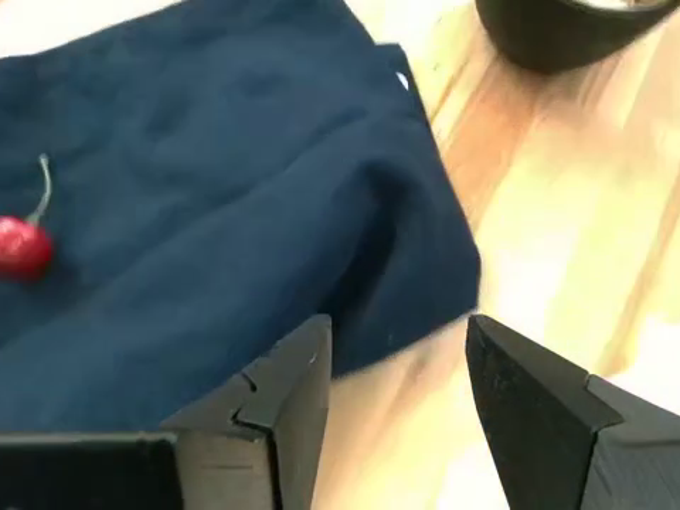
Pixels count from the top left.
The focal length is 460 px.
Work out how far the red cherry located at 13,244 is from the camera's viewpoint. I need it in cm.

16.9

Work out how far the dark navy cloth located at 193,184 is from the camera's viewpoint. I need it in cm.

19.1

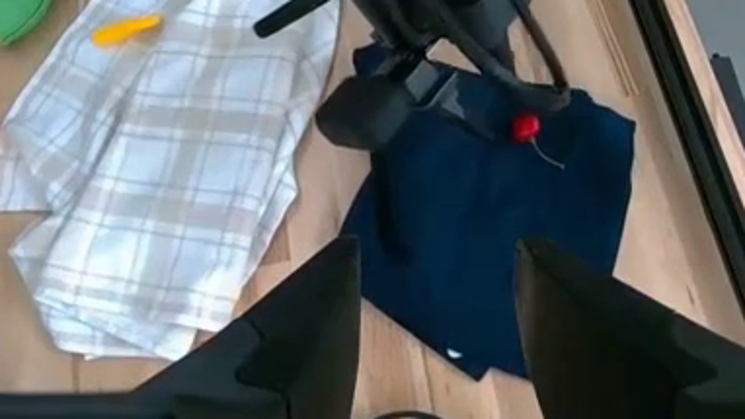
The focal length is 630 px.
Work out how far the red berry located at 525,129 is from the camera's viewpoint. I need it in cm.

49.6

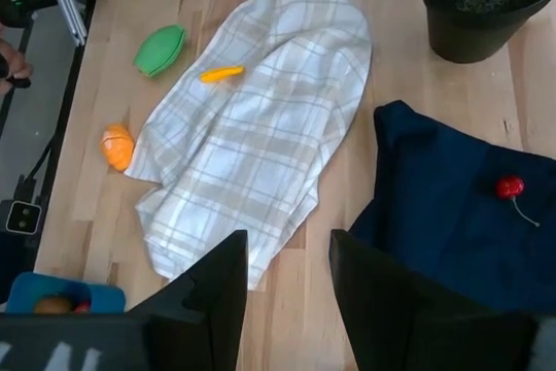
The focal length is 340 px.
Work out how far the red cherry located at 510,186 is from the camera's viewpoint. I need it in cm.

31.8

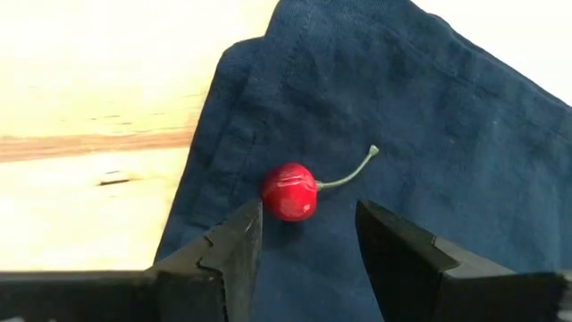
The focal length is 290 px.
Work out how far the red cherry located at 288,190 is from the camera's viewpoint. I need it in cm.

10.8

